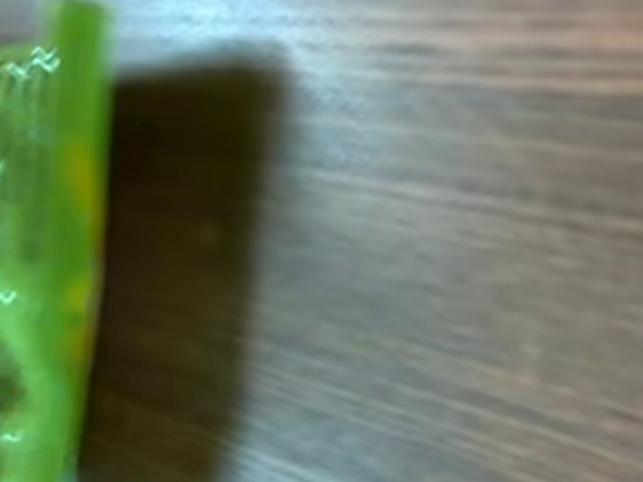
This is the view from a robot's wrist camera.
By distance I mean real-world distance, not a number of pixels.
Measured point to point, the spot at pixel (97,447) and the spot at pixel (122,355) are 28 millimeters apart.
In camera coordinates, the spot at pixel (543,131) has a depth of 135 millimeters.
Seen from the camera, the spot at pixel (153,36) lies at a depth of 174 millimeters.
The depth of the spot at pixel (122,355) is 182 millimeters.
The picture puts the spot at pixel (148,384) at a depth of 178 millimeters.
Comparing the spot at pixel (610,21) and the spot at pixel (97,447), the more distant object is the spot at pixel (97,447).
The spot at pixel (148,357) is at a depth of 177 millimeters.
